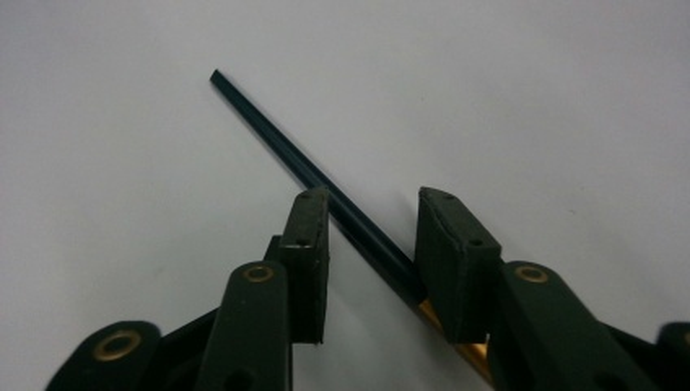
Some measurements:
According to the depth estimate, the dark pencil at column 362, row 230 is 110 mm from the camera.
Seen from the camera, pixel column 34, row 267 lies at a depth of 108 mm.
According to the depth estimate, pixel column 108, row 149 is 123 mm from the camera.
